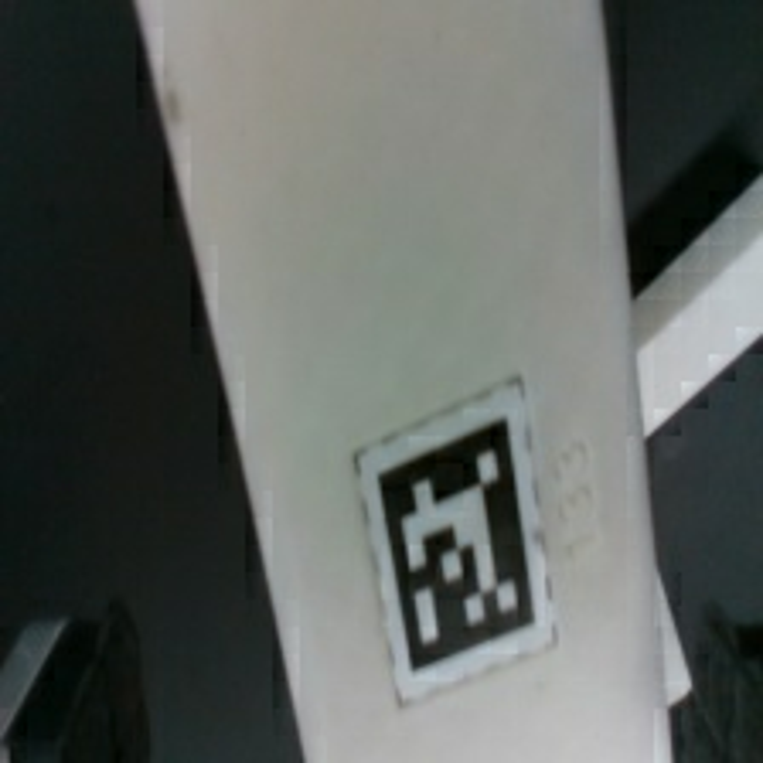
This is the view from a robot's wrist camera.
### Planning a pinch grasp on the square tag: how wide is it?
roughly 0.025 m

